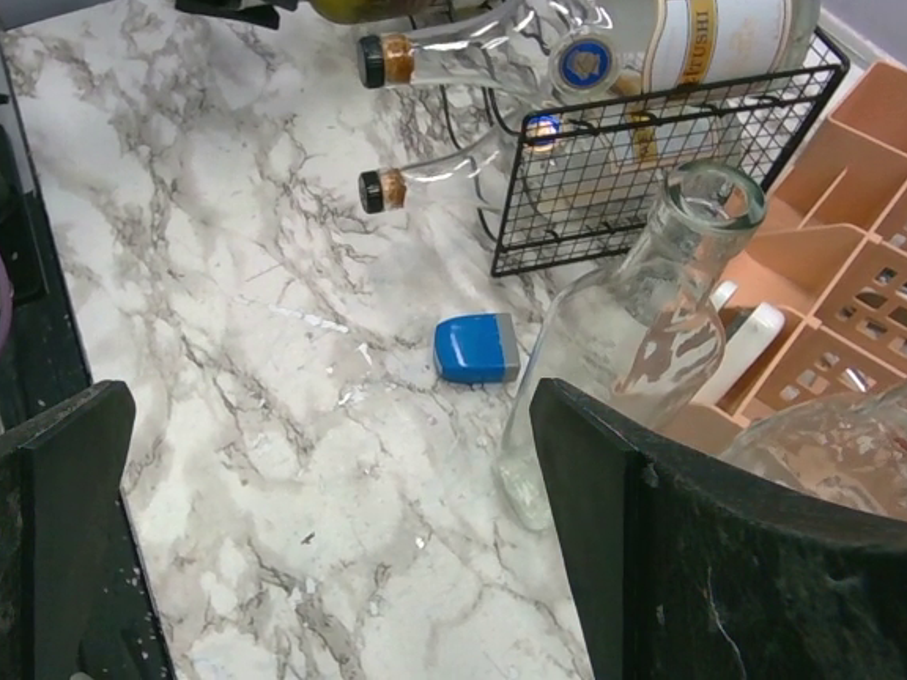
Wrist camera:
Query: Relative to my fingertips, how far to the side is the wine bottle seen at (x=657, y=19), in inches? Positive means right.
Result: 6.5
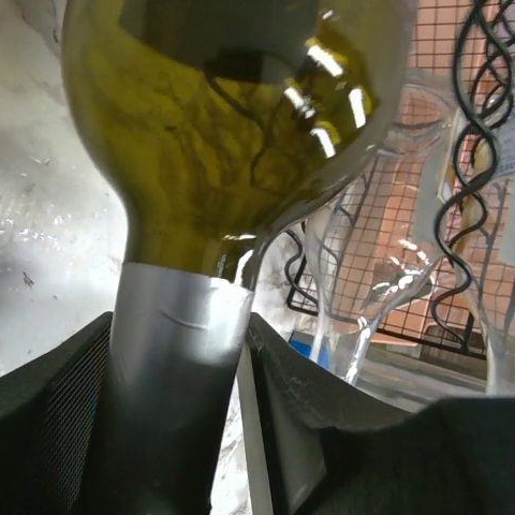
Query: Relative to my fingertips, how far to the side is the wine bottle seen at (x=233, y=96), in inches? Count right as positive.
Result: 0.5
